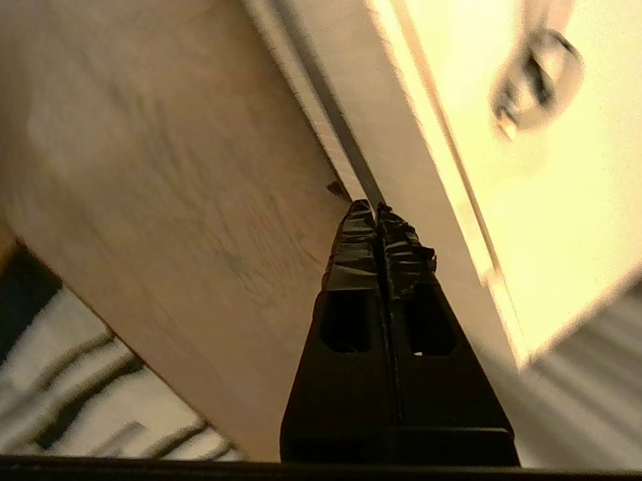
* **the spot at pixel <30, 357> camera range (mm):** 683
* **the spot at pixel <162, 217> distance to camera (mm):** 697
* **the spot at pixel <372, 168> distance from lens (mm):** 488
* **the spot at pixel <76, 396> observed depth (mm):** 723
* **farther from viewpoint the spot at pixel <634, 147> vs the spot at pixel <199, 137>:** spot at pixel <199, 137>
